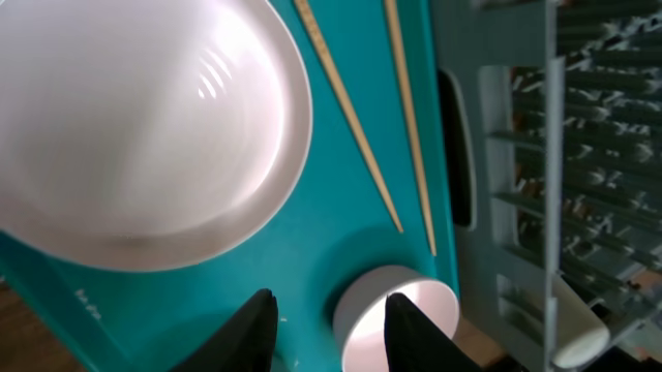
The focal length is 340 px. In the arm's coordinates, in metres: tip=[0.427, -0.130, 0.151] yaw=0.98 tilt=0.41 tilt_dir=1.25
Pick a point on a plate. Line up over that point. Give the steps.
Plate: pixel (157, 103)
Spot straight below the gripper: (242, 164)
Error right in the image ~ -0.046 m
Error up in the image ~ 0.042 m
Image right, in the arm's axes = (cos(yaw), sin(yaw)) = (cos(0.98), sin(0.98)) = (0.557, 0.830)
Image up, in the arm's axes = (-sin(yaw), cos(yaw)) = (-0.830, 0.557)
Move = error right * image right + error up * image up = -0.046 * (0.557, 0.830) + 0.042 * (-0.830, 0.557) = (-0.060, -0.015) m
New position = tip + move = (0.427, -0.130) + (-0.060, -0.015) = (0.367, -0.145) m
Length of the move = sqrt((-0.060)**2 + (-0.015)**2) = 0.062 m
Lined up before the move (within 0.02 m)? 0.062 >= 0.02, so no
